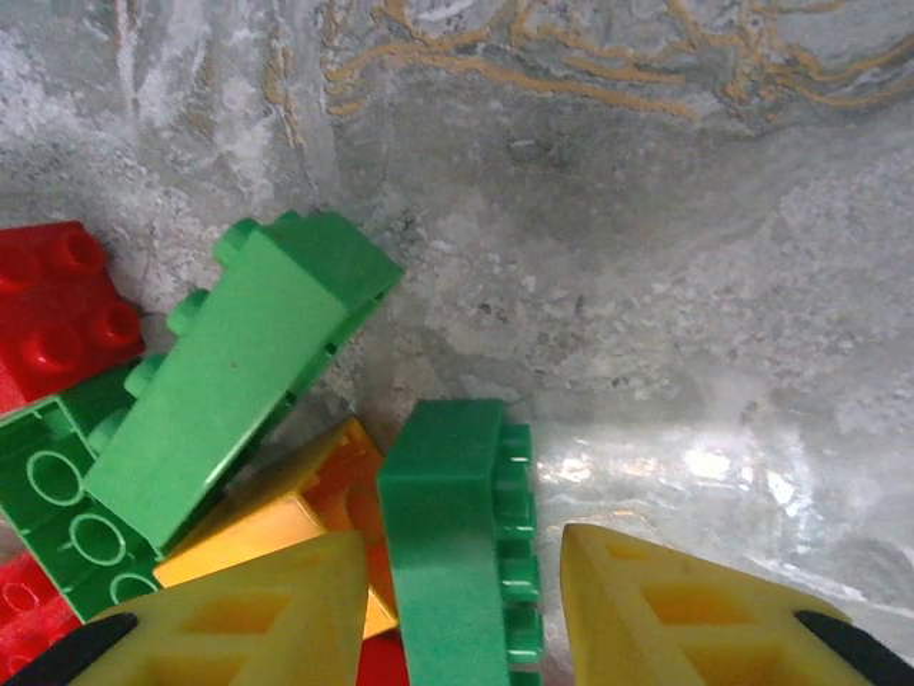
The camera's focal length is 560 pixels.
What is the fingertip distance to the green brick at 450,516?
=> 7 millimetres
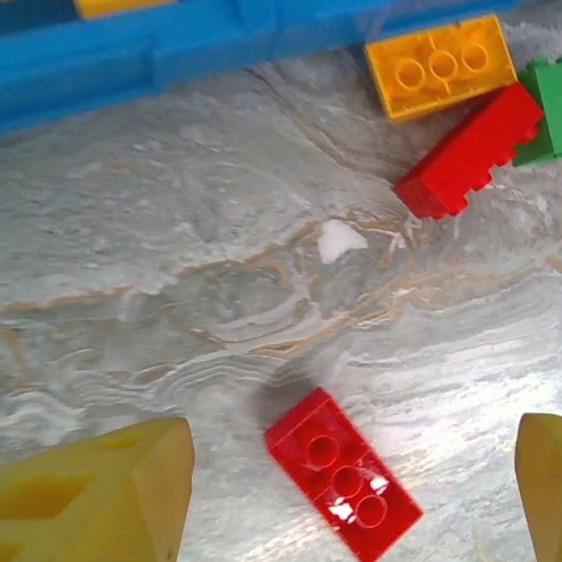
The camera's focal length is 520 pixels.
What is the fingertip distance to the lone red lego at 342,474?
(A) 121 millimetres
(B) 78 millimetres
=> (A) 121 millimetres
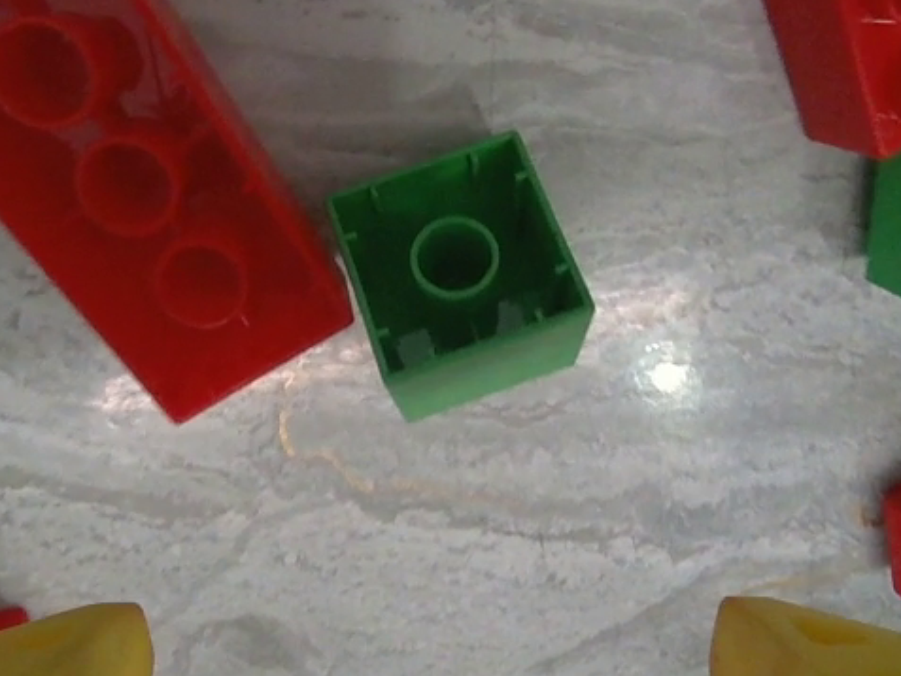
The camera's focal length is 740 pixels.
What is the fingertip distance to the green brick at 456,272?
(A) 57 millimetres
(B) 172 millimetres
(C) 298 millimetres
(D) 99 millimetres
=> (A) 57 millimetres
